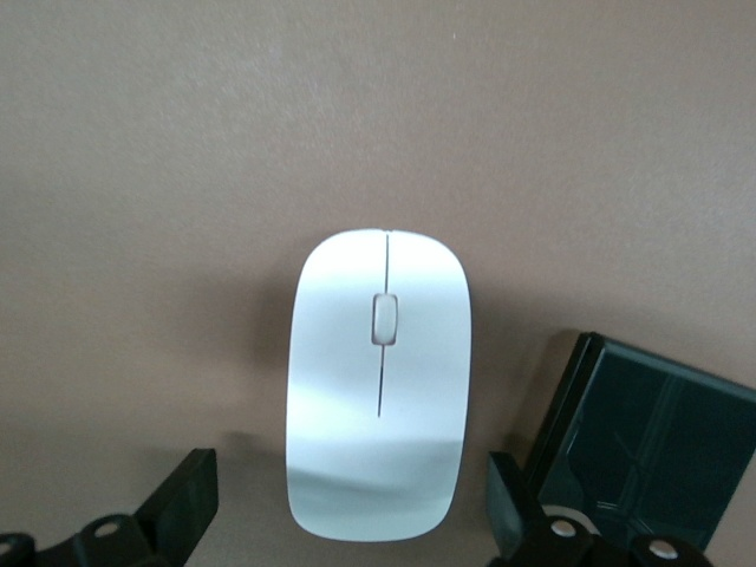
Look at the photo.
Seen from the gripper's frame, the fingertips reach the white mouse at pixel column 378, row 384 by moving 1 cm to the right, 3 cm up and 2 cm back.
